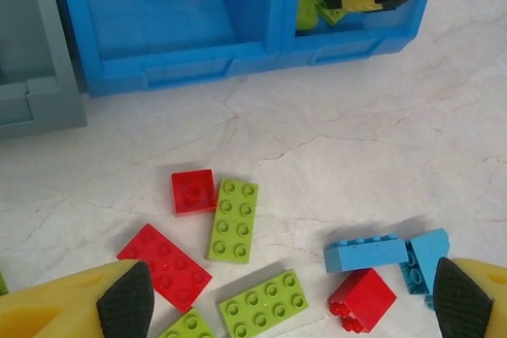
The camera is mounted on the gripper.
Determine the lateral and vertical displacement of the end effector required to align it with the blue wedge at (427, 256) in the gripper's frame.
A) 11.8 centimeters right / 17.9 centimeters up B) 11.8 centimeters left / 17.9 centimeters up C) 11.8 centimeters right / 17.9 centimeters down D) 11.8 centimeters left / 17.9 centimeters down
C

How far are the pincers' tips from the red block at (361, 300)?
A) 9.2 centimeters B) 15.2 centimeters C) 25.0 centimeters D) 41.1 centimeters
C

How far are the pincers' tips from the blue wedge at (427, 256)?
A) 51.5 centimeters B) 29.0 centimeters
B

